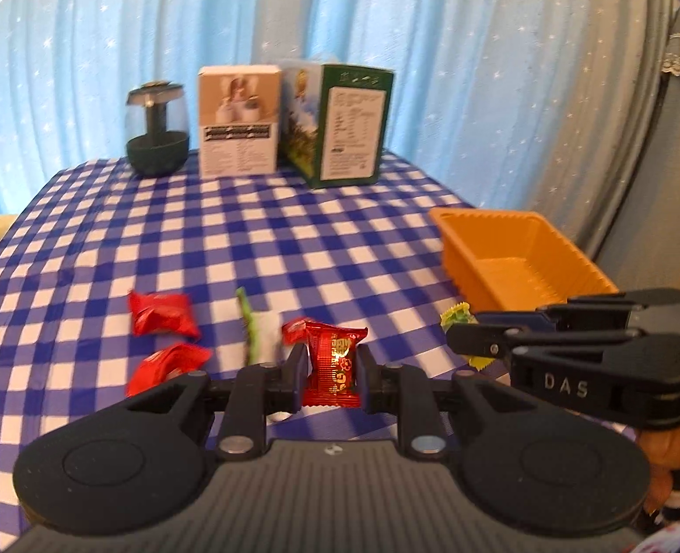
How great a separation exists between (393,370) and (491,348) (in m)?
0.083

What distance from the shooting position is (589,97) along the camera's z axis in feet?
2.530

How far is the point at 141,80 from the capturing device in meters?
0.607

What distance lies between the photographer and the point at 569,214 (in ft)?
3.323

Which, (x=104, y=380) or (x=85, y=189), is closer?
(x=104, y=380)

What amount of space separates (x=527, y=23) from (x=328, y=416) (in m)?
1.036

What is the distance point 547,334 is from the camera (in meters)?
0.127

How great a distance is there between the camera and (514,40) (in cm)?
63.5

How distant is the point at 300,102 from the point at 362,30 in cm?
33.7

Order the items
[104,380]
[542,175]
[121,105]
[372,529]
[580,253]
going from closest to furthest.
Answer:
[372,529] → [104,380] → [580,253] → [121,105] → [542,175]

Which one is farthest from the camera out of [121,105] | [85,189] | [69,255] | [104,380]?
[121,105]

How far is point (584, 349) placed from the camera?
3.96 inches

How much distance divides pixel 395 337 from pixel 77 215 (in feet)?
1.597

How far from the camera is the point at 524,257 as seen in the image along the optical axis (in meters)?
0.447

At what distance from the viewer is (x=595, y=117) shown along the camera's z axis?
2.592 ft

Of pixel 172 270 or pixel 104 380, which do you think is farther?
pixel 172 270

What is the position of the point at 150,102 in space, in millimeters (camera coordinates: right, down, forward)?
(-325, -299, 437)

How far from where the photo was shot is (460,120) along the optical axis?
81.5 cm

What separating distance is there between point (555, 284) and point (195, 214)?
0.517m

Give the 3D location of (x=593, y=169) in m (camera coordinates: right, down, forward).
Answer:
(0.924, -0.381, 0.879)

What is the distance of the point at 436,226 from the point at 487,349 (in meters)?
0.346

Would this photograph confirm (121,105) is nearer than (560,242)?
No

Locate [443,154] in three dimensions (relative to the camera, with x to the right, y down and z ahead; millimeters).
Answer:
(307, -356, 884)
